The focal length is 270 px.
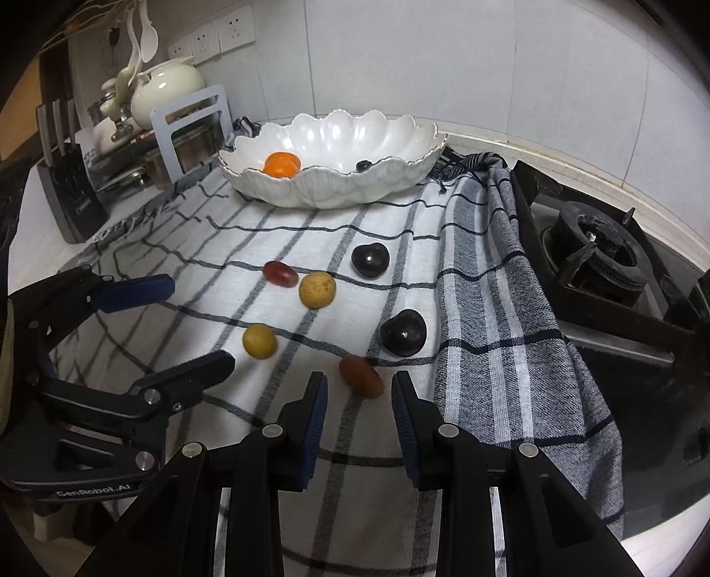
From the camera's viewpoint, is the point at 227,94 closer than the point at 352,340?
No

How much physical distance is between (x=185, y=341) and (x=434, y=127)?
1.215 ft

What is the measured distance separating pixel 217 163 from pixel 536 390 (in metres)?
0.526

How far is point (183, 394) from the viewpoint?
9.2 centimetres

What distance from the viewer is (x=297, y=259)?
0.755 feet

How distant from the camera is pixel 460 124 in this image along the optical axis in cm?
35.0

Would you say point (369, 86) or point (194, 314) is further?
point (369, 86)

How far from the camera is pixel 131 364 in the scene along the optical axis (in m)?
0.163

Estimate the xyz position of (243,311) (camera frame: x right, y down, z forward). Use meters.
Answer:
(-0.088, 0.005, 0.196)

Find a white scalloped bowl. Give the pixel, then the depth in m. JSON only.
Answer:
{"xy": [400, 138], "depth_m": 0.351}

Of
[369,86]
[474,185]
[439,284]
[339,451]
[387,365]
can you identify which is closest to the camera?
[339,451]

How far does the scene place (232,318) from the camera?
0.629 ft

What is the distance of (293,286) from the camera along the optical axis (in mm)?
208

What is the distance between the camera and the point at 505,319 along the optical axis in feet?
0.520

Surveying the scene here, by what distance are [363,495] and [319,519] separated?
2.7 centimetres

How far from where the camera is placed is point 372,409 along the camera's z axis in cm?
14.5

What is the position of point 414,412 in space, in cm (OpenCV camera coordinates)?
(1.8, 3.5, 8.3)

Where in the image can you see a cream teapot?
[164,93]

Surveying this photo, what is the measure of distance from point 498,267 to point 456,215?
86 millimetres

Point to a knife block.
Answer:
(71,195)

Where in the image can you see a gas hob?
(595,249)

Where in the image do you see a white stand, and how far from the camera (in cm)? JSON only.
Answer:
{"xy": [164, 140], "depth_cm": 29.6}
